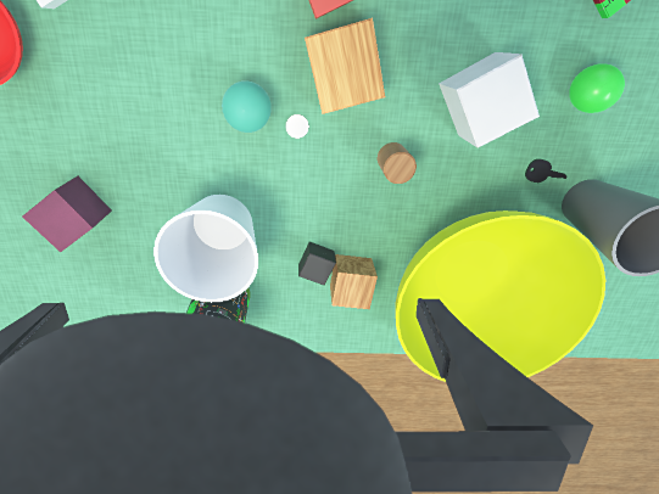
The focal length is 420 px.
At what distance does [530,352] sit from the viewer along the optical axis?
18.35 inches

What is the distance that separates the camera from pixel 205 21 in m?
0.36

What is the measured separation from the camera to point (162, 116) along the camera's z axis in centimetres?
39.0

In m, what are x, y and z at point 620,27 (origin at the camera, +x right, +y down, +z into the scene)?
(0.250, -0.189, 0.382)

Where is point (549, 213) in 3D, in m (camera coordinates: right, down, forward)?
(0.231, -0.035, 0.456)

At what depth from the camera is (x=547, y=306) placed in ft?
1.53

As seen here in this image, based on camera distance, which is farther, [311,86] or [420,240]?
[420,240]

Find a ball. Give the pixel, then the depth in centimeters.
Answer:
[246,106], 35.1 centimeters

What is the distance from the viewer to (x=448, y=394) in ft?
5.94

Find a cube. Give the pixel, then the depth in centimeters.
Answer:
[490,97], 35.0 centimeters

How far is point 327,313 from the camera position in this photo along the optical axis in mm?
498

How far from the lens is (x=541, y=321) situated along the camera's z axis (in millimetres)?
470

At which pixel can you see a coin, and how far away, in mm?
(297, 125), 400 mm

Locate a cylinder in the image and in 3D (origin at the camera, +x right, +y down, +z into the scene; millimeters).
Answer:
[396,163], at (59, -74, 381)

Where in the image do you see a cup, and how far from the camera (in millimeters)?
[208,250], 442 millimeters

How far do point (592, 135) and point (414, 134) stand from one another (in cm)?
17.1

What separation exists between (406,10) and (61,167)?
352mm

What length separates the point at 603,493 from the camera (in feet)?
7.09

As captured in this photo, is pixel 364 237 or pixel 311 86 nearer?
pixel 311 86

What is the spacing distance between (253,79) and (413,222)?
212 mm

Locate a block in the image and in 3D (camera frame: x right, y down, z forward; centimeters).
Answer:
[346,66], at (1.4, -14.8, 35.1)

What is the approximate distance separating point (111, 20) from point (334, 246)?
0.951 feet
